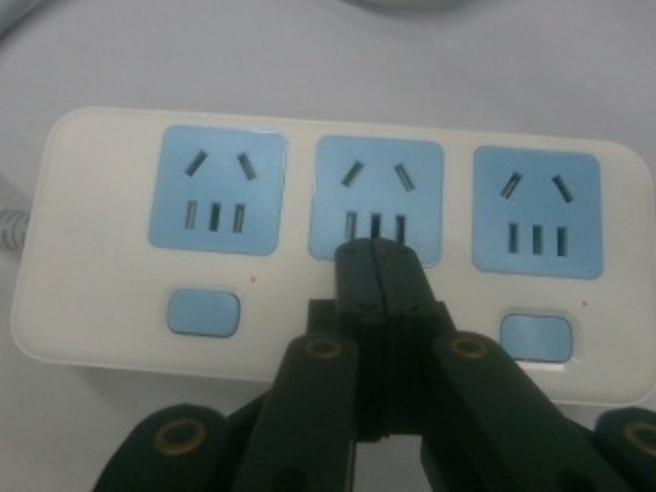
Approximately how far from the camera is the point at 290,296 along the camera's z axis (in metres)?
0.113

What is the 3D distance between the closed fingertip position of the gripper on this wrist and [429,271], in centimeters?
1.6

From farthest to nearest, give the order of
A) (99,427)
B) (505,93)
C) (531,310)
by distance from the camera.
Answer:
(505,93) > (99,427) > (531,310)

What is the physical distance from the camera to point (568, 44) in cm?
15.9

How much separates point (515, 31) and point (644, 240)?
0.090 m

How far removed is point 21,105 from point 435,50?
0.148m

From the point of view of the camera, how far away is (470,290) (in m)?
0.113

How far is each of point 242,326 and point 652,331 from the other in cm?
10.3

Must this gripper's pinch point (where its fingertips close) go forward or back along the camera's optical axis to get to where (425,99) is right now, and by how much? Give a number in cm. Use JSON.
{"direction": "forward", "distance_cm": 4.3}

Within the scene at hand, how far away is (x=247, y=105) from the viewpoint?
15.6 centimetres

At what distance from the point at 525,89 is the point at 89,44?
0.158 m

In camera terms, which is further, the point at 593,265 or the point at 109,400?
the point at 109,400

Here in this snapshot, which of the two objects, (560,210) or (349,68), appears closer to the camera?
(560,210)

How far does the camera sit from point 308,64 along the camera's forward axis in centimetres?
15.9

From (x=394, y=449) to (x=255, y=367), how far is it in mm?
54

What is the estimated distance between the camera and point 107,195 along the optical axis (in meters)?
0.119

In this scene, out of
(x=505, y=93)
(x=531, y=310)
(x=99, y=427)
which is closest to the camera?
(x=531, y=310)

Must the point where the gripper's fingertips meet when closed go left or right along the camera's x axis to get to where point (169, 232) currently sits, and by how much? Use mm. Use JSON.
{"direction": "left", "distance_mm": 51}

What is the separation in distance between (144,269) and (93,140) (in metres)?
0.040

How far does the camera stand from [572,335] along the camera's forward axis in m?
0.111

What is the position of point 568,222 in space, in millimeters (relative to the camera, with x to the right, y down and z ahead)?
(63, -6, 116)

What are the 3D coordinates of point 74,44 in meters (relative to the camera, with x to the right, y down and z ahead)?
(-0.092, -0.073, 0.162)

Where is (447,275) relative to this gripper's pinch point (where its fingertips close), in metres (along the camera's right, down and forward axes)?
(0.021, 0.001, 0.002)

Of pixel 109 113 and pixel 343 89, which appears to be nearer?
pixel 109 113

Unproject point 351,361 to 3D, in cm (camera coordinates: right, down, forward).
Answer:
(0.4, 1.8, 6.8)

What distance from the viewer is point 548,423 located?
54 millimetres

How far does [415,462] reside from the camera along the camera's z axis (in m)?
0.132
